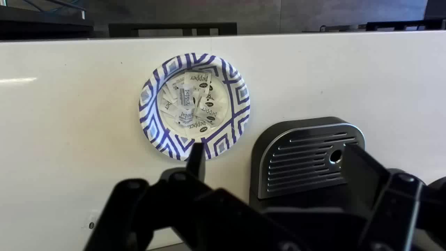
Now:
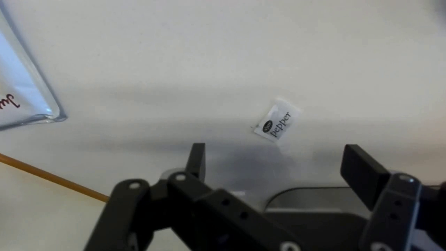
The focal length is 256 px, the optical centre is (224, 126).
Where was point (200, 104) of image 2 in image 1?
[43, 222]
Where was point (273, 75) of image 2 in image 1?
[83, 200]
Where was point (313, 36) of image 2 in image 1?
[98, 179]
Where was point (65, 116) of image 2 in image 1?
out of view
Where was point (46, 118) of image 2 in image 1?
out of view
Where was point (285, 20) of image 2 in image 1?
[79, 176]
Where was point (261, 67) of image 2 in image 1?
[74, 198]
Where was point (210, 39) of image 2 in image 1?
[39, 191]
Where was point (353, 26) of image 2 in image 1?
[119, 171]
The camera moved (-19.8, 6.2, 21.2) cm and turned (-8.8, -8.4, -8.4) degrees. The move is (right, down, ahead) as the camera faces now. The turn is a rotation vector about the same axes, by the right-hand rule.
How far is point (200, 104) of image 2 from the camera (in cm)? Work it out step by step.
Match in image 1: (43, 222)
Lens distortion: small
Without the rotation = (43, 222) rotated by (8.8, 8.4, 8.4) degrees = (92, 152)
Parallax in x = 92 - 200 = -108 px
Pixels from centre = 92 - 224 = -132 px
Depth = (focal length · move right - pixels from centre · move ahead) / parallax = (256 · (-19.8) - (-132) · 21.2) / (-108) = (-5068.8 - (-2798.4)) / (-108) = -2270.4 / (-108) = 21.0 cm
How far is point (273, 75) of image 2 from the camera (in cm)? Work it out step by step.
Match in image 1: (83, 200)
Lens distortion: small
Without the rotation = (83, 200) rotated by (8.8, 8.4, 8.4) degrees = (126, 139)
Parallax in x = 126 - 273 = -147 px
Pixels from centre = 126 - 224 = -98 px
Depth = (focal length · move right - pixels from centre · move ahead) / parallax = (256 · (-19.8) - (-98) · 21.2) / (-147) = (-5068.8 - (-2077.6)) / (-147) = -2991.2 / (-147) = 20.3 cm
